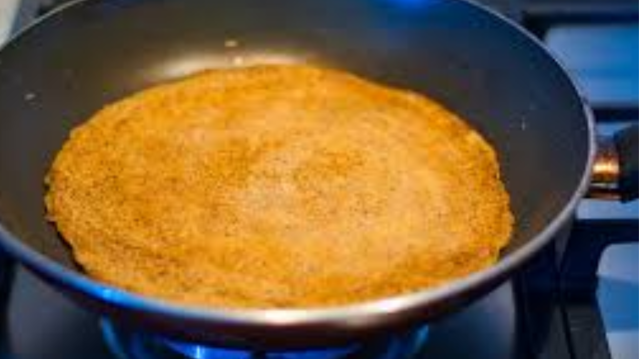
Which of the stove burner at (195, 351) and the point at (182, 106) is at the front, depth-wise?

the stove burner at (195, 351)

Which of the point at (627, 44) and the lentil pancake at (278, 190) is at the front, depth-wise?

the lentil pancake at (278, 190)

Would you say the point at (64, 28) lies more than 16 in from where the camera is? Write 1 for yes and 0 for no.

1

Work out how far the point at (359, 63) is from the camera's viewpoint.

around 28.0 in

